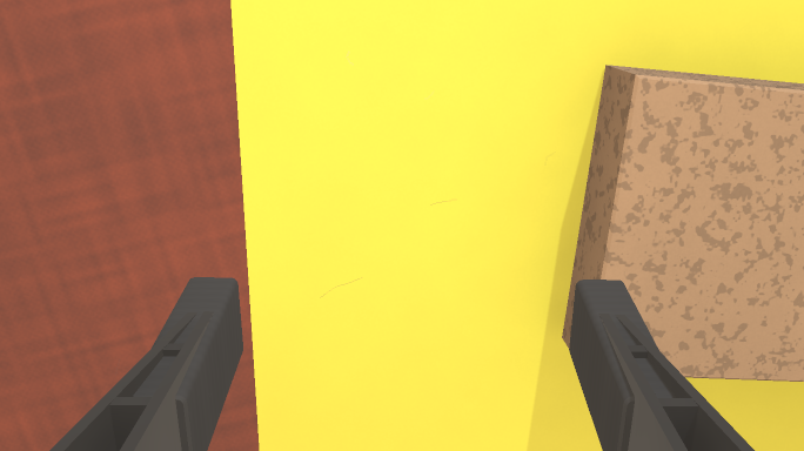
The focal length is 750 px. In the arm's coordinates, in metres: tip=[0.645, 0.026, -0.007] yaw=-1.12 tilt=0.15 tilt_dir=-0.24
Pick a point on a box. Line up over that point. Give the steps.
Box: pixel (761, 224)
Spot straight below the gripper: (387, 224)
Error right in the picture ≈ 0.102 m
Error up in the picture ≈ 0.005 m
Picture right, in the arm's axes = (cos(yaw), sin(yaw)) = (cos(-1.12), sin(-1.12)) = (0.436, -0.900)
Picture up, in the arm's axes = (-sin(yaw), cos(yaw)) = (0.900, 0.436)
Move = error right × picture right + error up × picture up = 0.102 × (0.436, -0.900) + 0.005 × (0.900, 0.436) = (0.049, -0.090) m
Goal = tip + move = (0.645, 0.026) + (0.049, -0.090) = (0.694, -0.064) m
Length of the move = √(0.049² + (-0.090)²) = 0.102 m
Already lined up (within 0.02 m)? 0.102 ≥ 0.02, so no
